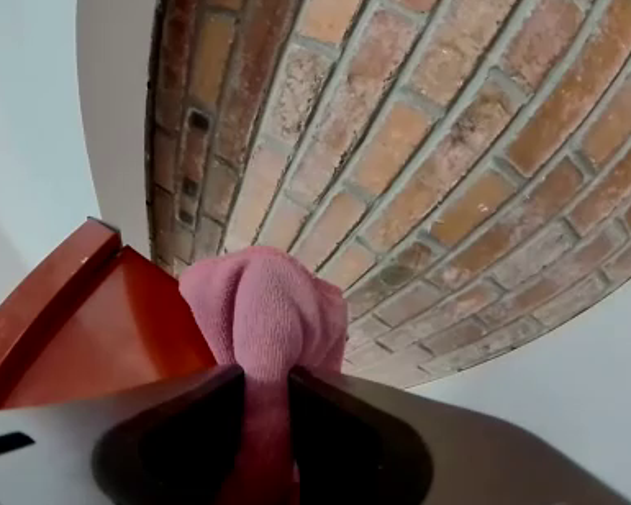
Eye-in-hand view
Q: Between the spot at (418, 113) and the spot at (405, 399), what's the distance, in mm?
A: Straight line: 254 millimetres.
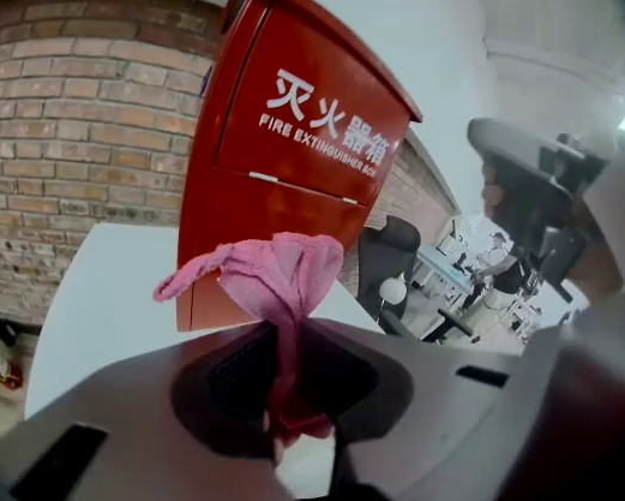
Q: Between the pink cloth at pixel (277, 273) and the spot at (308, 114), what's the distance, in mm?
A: Straight line: 184 millimetres.
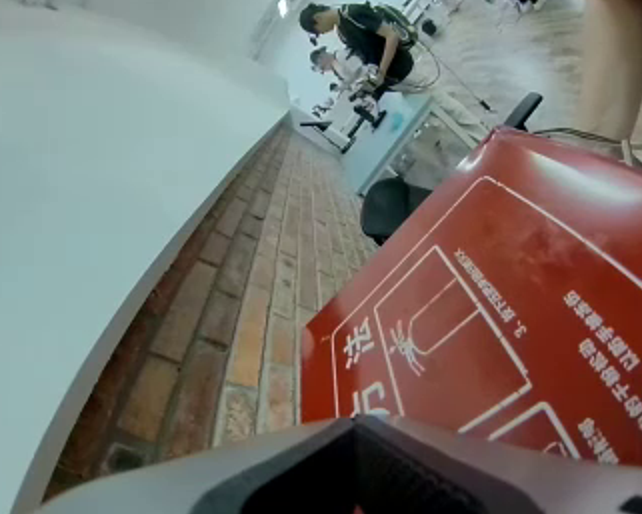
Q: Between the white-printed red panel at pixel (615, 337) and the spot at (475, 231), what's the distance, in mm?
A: Straight line: 80 millimetres.
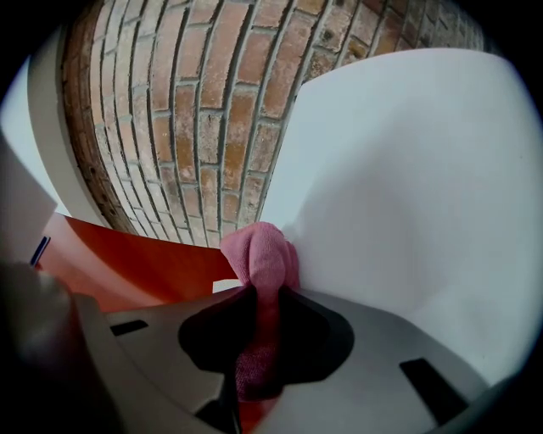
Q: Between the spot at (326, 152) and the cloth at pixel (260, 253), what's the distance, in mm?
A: Straight line: 110 millimetres.
